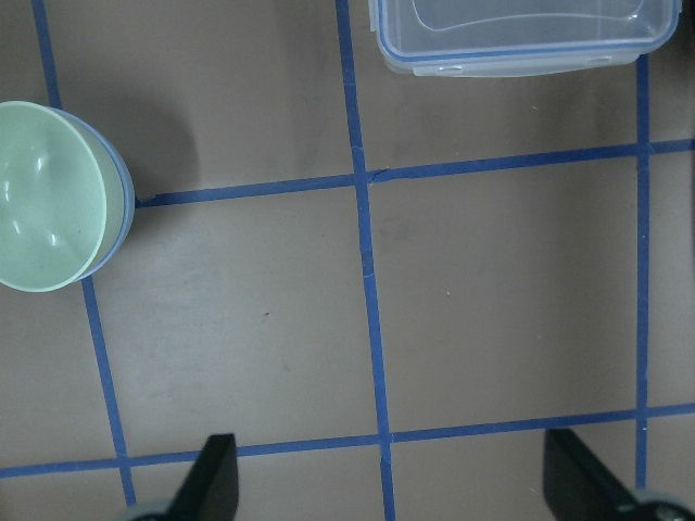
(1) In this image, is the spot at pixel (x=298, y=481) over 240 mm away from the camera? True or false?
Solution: True
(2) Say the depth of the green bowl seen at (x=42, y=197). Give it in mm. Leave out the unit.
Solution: 419
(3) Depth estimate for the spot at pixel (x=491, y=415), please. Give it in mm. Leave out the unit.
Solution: 466
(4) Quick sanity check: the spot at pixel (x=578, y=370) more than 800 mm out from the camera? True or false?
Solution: False
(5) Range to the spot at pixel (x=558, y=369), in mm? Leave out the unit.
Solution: 457
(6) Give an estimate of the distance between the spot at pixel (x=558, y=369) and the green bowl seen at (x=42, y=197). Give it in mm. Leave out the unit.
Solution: 471
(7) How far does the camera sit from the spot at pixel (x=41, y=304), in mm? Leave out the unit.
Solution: 448
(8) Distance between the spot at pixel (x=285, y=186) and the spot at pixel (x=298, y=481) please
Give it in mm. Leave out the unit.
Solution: 277
